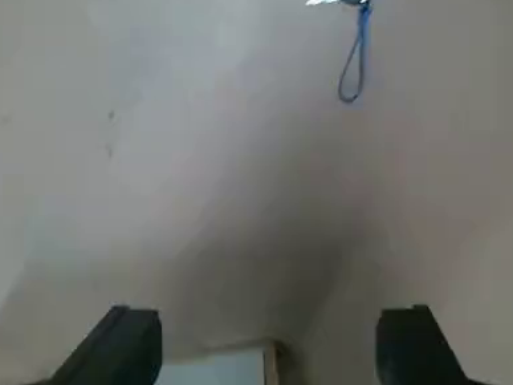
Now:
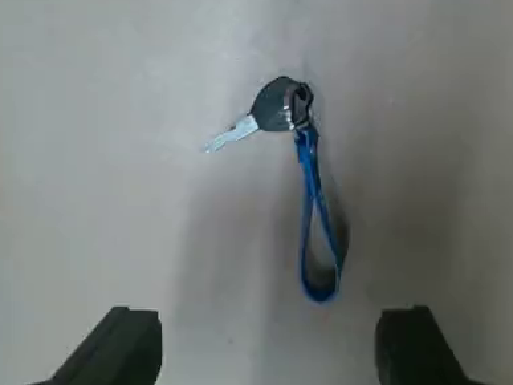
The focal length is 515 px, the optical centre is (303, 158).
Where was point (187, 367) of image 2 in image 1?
[262, 124]
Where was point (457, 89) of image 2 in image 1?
[453, 12]
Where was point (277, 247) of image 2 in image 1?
[334, 69]
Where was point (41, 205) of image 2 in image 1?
[210, 5]
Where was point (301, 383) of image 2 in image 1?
[322, 151]
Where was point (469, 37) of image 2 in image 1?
out of view
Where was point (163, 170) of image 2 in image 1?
[285, 7]
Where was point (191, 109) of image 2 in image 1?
out of view
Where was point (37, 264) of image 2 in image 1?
[196, 39]
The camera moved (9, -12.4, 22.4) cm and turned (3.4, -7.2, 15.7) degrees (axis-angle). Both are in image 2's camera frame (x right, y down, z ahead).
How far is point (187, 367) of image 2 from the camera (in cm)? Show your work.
In image 1: (262, 124)
Lens distortion: small
Without the rotation = (262, 124) rotated by (-3.4, 7.2, -15.7) degrees = (323, 158)
Parallax in y = 158 - 367 = -209 px
Pixels from centre = 158 - 158 = 0 px
Depth = (focal length * move down - pixels from centre * move ahead) / parallax = (515 * (-12.4) - 0 * 22.4) / (-209) = (-6386 - 0) / (-209) = -6386 / (-209) = 30.6 cm
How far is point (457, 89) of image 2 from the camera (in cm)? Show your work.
In image 1: (453, 12)
Lens distortion: small
Without the rotation = (453, 12) rotated by (-3.4, 7.2, -15.7) degrees = (479, -6)
Parallax in y = -6 - 89 = -95 px
Pixels from centre = -6 - 158 = -164 px
Depth = (focal length * move down - pixels from centre * move ahead) / parallax = (515 * (-12.4) - (-164) * 22.4) / (-95) = (-6386 - (-3673.6)) / (-95) = -2712.4 / (-95) = 28.6 cm
